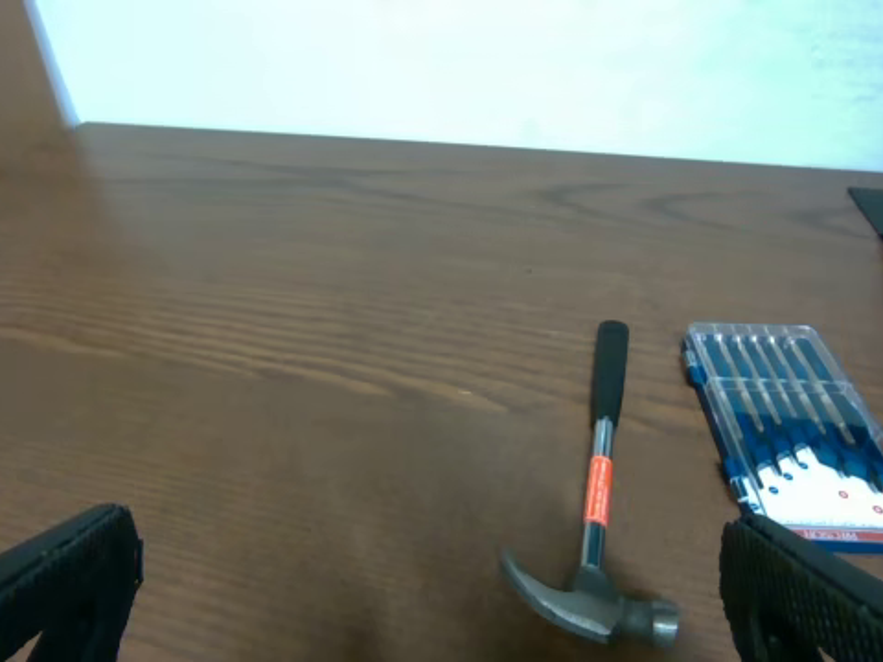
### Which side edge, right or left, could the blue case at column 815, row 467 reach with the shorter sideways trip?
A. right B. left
A. right

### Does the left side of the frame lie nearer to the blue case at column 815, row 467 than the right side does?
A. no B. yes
A. no

